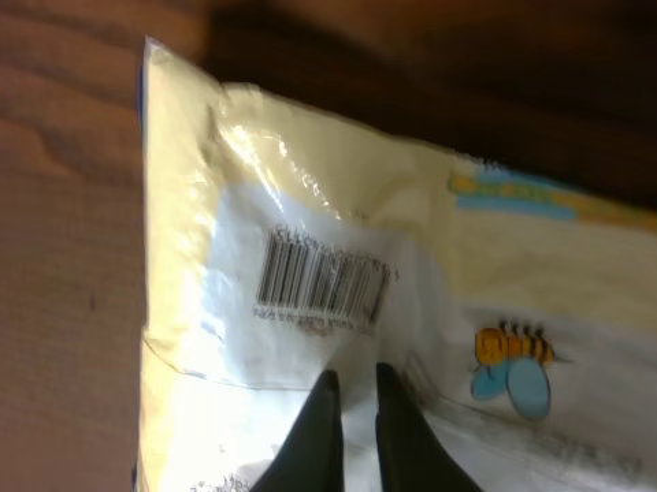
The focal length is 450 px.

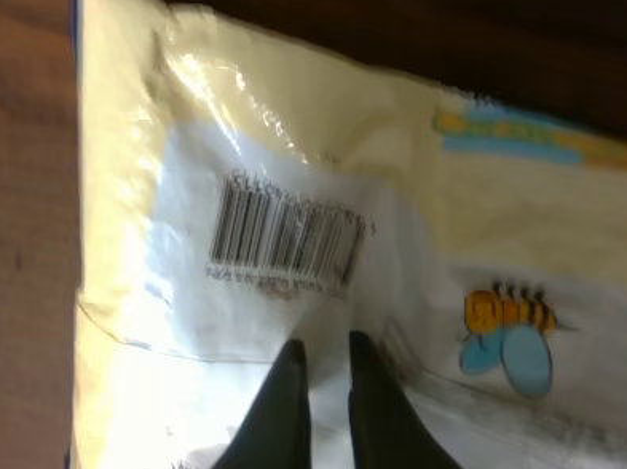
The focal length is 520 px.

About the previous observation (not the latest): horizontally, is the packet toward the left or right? right
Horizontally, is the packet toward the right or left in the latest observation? right
